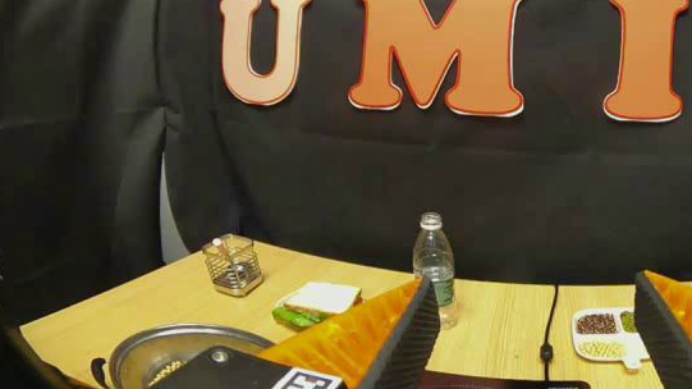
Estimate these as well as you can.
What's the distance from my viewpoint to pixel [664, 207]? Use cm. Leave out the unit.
59.5

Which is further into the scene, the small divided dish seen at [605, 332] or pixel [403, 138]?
pixel [403, 138]

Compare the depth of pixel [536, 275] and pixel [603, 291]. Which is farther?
pixel [536, 275]

